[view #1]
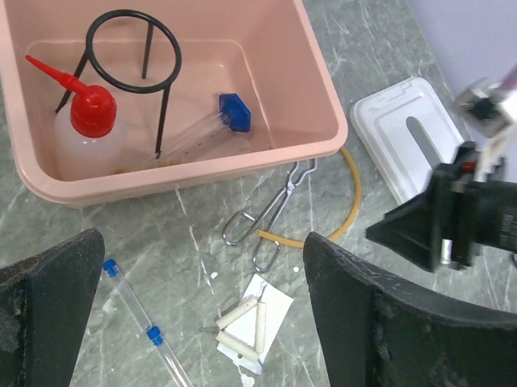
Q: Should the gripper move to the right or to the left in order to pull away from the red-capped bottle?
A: Right
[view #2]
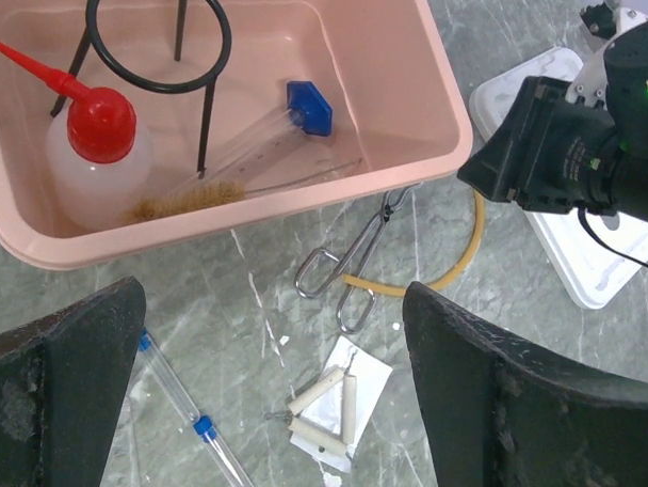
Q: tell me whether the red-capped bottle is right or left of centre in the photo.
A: Left
